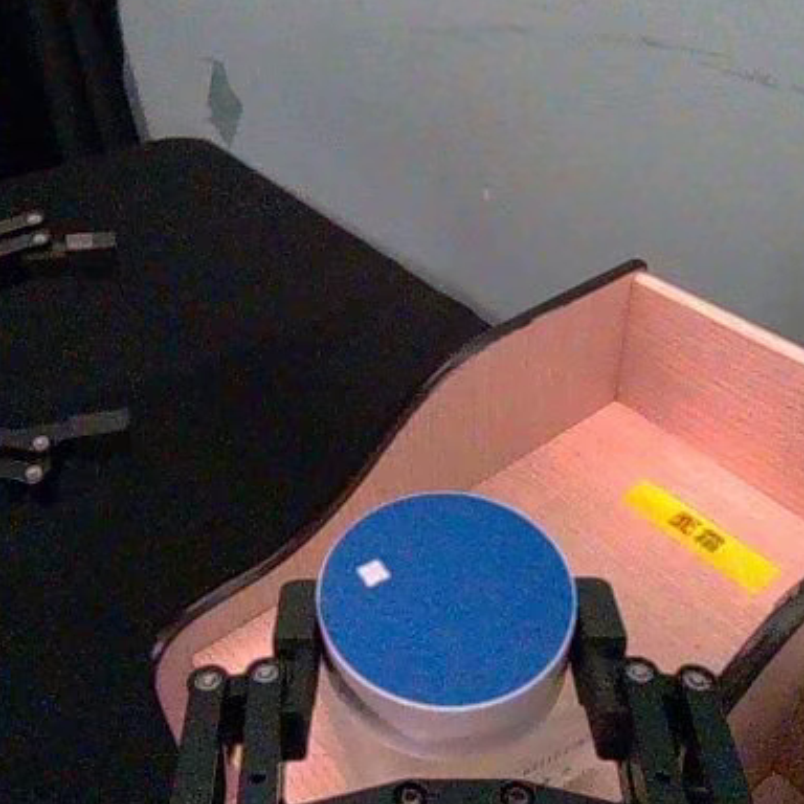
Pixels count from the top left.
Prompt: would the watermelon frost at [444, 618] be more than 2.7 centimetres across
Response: yes

